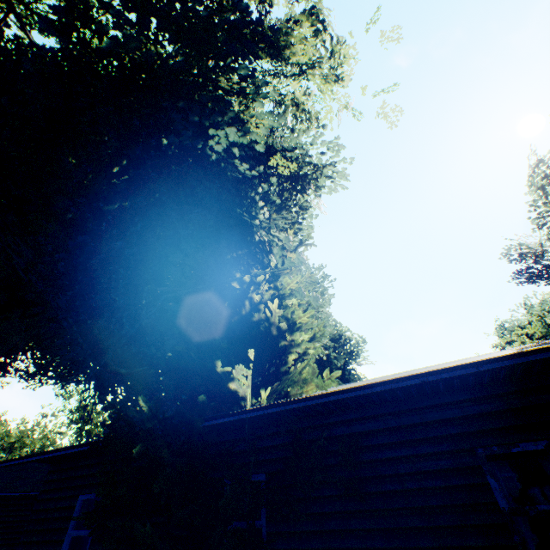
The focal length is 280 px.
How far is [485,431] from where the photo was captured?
15.1 ft

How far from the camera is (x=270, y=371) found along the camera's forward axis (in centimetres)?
880

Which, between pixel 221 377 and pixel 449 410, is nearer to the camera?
pixel 449 410

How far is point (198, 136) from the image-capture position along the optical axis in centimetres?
836

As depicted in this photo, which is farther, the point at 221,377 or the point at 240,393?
the point at 221,377

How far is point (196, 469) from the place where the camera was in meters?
6.22

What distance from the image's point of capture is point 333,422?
5.79 metres

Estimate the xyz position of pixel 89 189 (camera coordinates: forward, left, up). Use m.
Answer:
(8.03, 5.41, 2.50)

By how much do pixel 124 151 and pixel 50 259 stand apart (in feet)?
13.9

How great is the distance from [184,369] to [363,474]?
529 centimetres

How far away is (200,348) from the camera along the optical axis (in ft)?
29.0

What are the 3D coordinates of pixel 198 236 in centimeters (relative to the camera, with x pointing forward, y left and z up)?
(917, 254, 128)

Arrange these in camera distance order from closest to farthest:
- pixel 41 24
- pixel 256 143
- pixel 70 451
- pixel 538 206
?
pixel 41 24
pixel 70 451
pixel 256 143
pixel 538 206

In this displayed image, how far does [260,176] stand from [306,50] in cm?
358

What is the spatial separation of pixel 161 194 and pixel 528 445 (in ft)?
33.4

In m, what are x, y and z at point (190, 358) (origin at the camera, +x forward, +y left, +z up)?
(8.70, 2.68, -2.65)

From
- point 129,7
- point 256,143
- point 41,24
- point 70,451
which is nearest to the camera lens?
point 41,24

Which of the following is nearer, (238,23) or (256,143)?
(238,23)

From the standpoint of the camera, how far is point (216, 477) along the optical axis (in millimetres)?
6277

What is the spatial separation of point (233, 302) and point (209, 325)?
1068 millimetres

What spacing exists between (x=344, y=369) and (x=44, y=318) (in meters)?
19.5

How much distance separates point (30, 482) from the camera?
1612cm

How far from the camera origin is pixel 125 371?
762 cm
